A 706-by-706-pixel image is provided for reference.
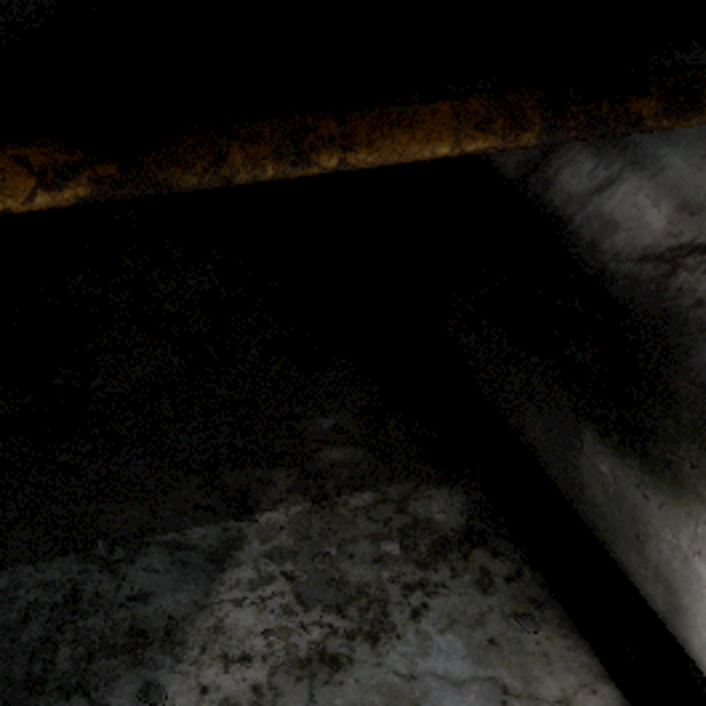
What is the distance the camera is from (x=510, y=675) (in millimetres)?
5891

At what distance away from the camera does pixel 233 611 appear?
6.05 meters

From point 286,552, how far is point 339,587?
49cm

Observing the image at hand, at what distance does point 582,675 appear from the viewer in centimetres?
595

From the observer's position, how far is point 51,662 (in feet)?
18.3

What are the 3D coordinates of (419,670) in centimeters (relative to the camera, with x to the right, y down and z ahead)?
(40, 210, 584)

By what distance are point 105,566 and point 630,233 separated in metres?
4.27

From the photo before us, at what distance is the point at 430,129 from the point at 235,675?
15.9ft

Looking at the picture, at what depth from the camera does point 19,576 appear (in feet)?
20.0

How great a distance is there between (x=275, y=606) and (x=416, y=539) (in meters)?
1.26

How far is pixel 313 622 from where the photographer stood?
6.05 m

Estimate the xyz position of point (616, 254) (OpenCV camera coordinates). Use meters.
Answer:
(1.40, -0.55, 4.88)

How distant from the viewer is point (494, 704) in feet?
18.7

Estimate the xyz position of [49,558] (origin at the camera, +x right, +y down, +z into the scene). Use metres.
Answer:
(-2.33, 1.54, 6.25)

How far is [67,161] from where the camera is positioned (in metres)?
1.42

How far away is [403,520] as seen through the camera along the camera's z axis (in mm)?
6873
